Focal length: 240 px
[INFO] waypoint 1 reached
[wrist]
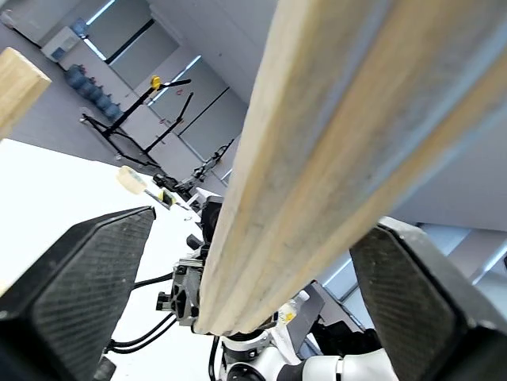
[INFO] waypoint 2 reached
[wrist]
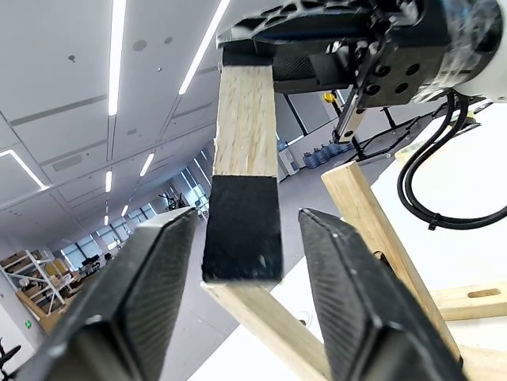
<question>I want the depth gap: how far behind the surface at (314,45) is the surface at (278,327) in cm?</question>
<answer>2.0 centimetres.</answer>
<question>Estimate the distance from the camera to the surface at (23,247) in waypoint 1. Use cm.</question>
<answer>35.9 centimetres.</answer>
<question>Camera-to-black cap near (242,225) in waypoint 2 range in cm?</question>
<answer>9.5 centimetres.</answer>
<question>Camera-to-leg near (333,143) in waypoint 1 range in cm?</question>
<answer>4.3 centimetres.</answer>
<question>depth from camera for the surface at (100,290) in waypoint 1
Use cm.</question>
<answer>6.6 centimetres.</answer>
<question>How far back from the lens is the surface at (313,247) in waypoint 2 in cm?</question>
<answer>9.2 centimetres.</answer>
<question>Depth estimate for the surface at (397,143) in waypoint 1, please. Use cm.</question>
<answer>4.2 centimetres.</answer>
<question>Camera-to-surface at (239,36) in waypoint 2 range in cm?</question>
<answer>12.9 centimetres.</answer>
